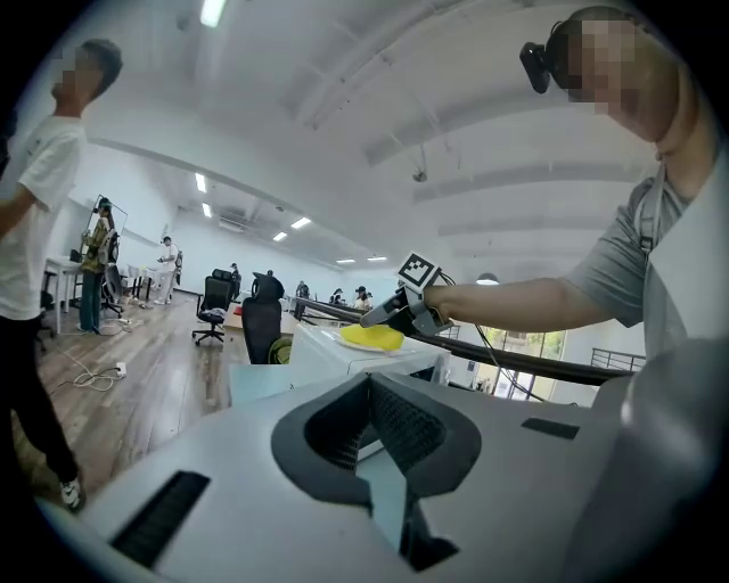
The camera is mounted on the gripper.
Q1. How far is pixel [260, 393] from the cob at pixel [373, 336]?
A1. 1.4 feet

Q2. How far is pixel [493, 255] from pixel [365, 218]?
A2. 14.0 feet

Q3. How far is pixel [229, 226] from pixel [467, 194]?
A3. 22.6 feet

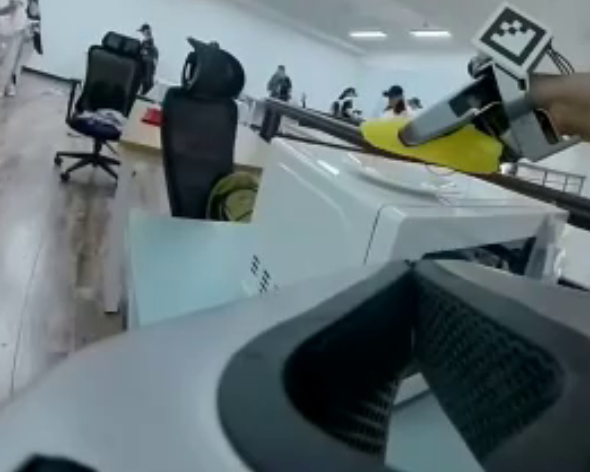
Q4. How far is pixel [249, 23] from the corn cob at pixel [444, 150]?
A4. 21.1 feet

Q5. How far is pixel [475, 249] from pixel [518, 150]?
A5. 0.5 feet

Q6. How far is pixel [304, 265] from pixel [423, 41]?
A6. 17.9 feet

